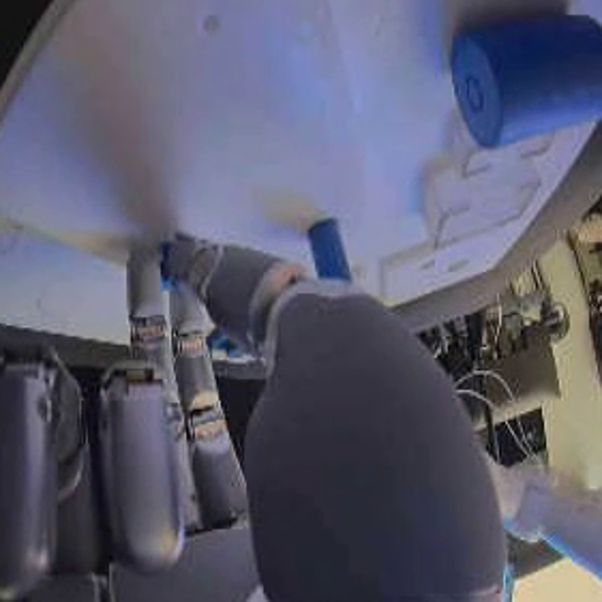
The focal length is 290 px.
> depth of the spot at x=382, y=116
Its depth is about 105 mm.
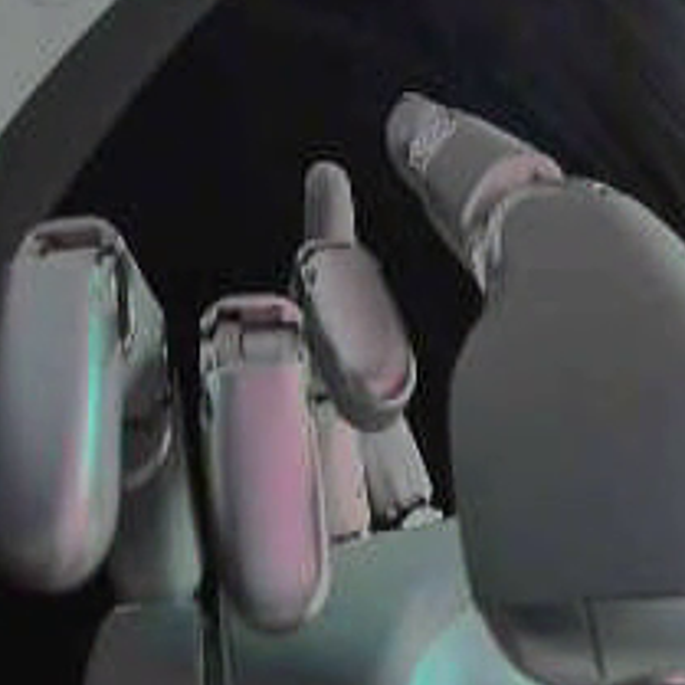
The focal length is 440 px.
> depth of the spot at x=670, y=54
Its depth is about 1679 mm.
